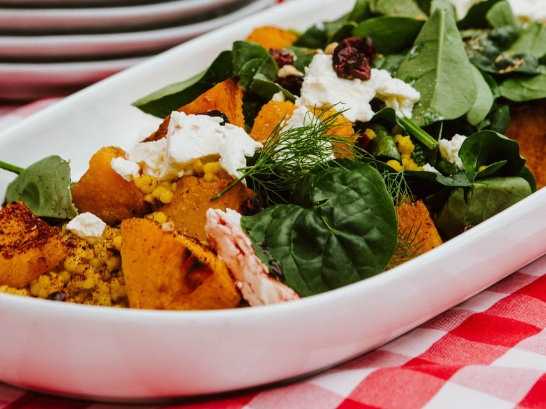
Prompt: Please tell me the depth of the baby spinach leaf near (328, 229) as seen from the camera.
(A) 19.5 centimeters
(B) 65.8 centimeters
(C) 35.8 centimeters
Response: (C)

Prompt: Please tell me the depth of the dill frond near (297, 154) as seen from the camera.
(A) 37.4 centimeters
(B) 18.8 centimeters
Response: (A)

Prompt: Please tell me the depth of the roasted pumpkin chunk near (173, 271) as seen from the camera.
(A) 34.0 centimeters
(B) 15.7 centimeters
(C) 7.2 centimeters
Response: (A)

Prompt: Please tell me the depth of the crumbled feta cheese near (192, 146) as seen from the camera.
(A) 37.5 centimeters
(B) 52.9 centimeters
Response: (A)

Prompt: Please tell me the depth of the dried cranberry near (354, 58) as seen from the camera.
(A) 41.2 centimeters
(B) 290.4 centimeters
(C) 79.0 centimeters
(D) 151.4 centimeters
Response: (A)

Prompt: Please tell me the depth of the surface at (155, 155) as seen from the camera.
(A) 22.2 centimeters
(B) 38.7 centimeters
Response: (B)

